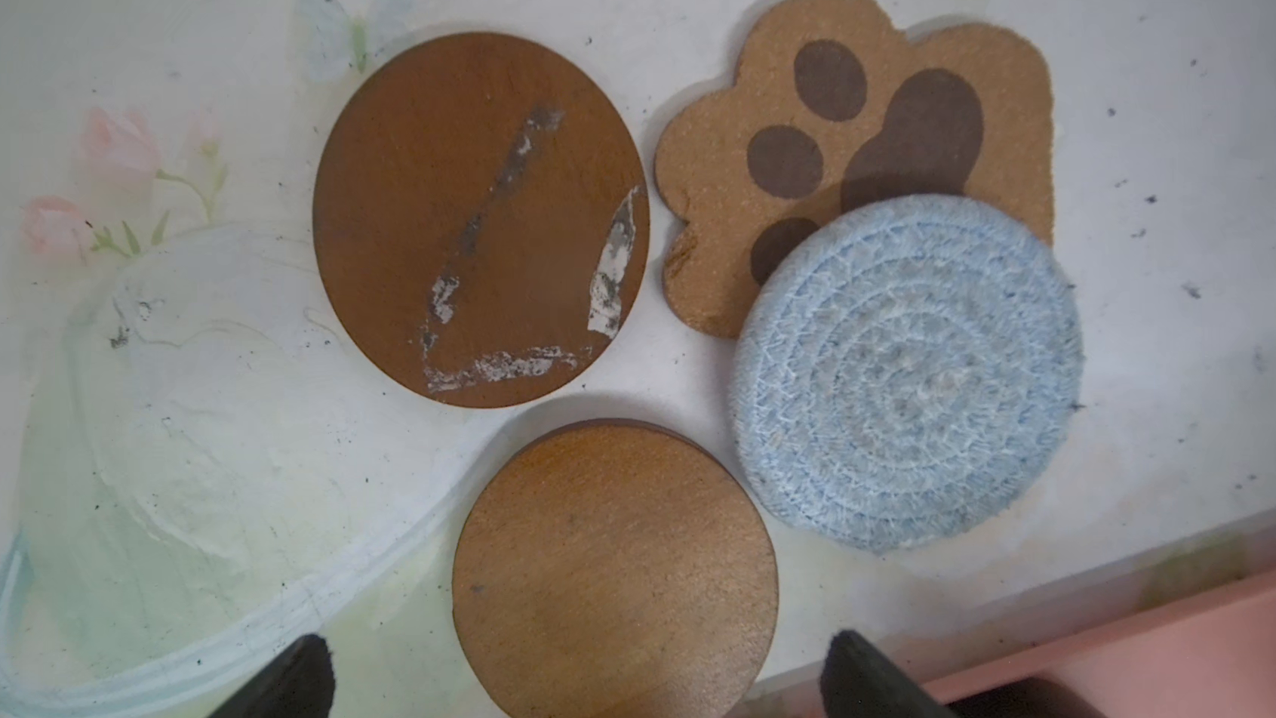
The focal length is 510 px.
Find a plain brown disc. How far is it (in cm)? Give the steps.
Position in the image: (616, 580)
Opposite edges: (453, 588), (777, 588)
Size in the image = 777 − 453 = 324 px
Physical size ≈ 10.9 cm
Distance = focal length × physical size ÷ size in the image = 510 × 10.9 ÷ 324 = 17.2 cm
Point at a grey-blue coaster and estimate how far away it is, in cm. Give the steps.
Position in the image: (908, 360)
Opposite edges: (731, 413), (1079, 329)
Size in the image = √((1079 − 731)² + (413 − 329)²) = 358 px
Physical size ≈ 10.7 cm
Distance = focal length × physical size ÷ size in the image = 510 × 10.7 ÷ 358 = 15.2 cm
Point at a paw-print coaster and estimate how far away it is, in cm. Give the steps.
Position in the image: (852, 118)
Opposite edges: (663, 197), (1049, 82)
Size in the image = √((1049 − 663)² + (197 − 82)²) = 403 px
Physical size ≈ 11.9 cm
Distance = focal length × physical size ÷ size in the image = 510 × 11.9 ÷ 403 = 15.1 cm
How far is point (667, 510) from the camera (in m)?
0.169
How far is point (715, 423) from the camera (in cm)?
17.6
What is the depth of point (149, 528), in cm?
18.9
